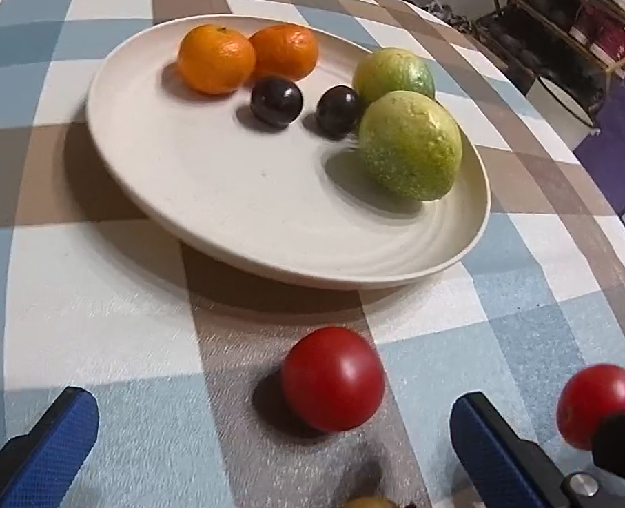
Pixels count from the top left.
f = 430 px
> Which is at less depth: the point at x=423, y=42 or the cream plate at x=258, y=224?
cream plate at x=258, y=224
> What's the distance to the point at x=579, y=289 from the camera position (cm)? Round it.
25
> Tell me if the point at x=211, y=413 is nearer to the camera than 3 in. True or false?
False
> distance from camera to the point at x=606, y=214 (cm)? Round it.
35
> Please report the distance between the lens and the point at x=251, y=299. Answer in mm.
164
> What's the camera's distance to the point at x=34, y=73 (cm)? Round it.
20
